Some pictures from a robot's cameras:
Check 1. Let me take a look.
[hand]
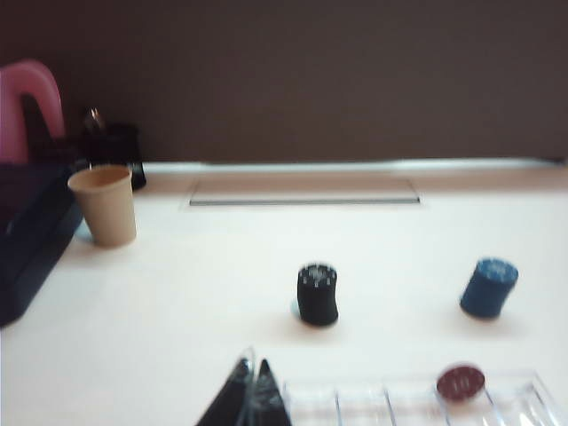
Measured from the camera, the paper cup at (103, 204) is 49.5 centimeters away.
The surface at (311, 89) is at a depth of 67.4 centimeters.
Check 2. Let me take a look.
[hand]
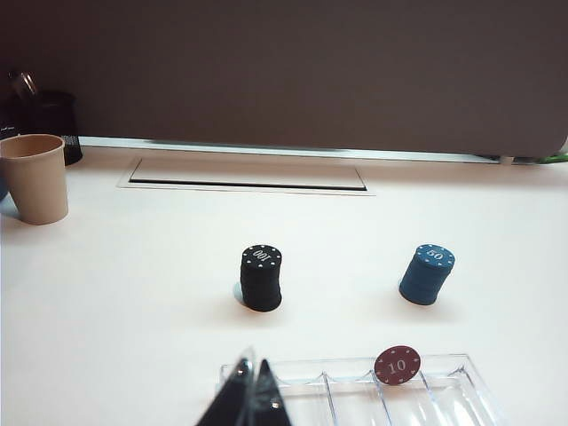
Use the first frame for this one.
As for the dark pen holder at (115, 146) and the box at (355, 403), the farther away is the dark pen holder.
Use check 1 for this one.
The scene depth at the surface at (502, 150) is 73.3 centimeters.
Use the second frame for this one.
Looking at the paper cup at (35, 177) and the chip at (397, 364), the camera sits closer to the chip.
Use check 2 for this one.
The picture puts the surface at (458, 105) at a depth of 72.2 centimeters.
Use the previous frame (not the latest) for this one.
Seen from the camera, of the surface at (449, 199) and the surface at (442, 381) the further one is the surface at (449, 199).
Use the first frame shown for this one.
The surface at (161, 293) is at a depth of 45.2 centimeters.
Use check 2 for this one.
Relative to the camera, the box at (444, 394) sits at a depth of 32.7 centimeters.
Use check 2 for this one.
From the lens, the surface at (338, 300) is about 41.6 centimeters away.
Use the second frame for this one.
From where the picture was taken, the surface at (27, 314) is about 36.5 centimeters away.
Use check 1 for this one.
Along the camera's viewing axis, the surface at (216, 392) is 33.8 centimeters out.
